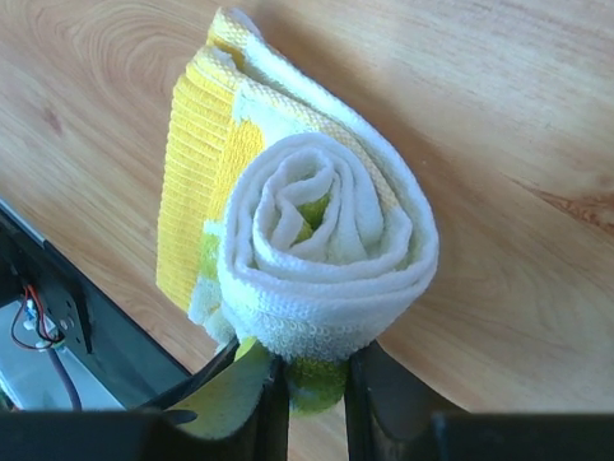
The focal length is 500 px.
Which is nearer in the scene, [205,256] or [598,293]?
[598,293]

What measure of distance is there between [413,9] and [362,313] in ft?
0.227

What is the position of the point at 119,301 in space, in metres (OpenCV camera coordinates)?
(-0.119, 0.045, 0.315)

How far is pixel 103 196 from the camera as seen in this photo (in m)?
0.264

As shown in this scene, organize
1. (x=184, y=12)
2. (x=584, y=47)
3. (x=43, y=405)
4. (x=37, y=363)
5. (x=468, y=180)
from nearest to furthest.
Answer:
(x=584, y=47) < (x=468, y=180) < (x=184, y=12) < (x=37, y=363) < (x=43, y=405)

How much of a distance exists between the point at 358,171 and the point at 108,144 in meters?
0.160

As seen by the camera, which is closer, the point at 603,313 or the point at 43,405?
the point at 603,313

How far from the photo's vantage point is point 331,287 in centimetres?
10.1

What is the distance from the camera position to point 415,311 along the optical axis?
149 mm

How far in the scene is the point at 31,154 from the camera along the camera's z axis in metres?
0.309

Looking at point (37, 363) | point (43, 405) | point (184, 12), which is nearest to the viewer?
point (184, 12)

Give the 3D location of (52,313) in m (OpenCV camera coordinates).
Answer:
(-0.203, 0.067, 0.395)

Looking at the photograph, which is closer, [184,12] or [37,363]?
[184,12]

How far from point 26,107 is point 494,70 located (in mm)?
266

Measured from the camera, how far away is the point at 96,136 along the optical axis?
9.47 inches

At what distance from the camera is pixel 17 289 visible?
1.267 ft

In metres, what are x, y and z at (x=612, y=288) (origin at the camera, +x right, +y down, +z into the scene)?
(0.068, 0.013, 0.107)

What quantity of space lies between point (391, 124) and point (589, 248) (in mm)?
56

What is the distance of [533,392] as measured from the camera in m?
0.132

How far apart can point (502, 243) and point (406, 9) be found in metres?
0.060

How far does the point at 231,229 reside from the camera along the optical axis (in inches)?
4.43

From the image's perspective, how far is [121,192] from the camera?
9.78 inches

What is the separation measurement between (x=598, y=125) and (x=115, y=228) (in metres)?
0.239
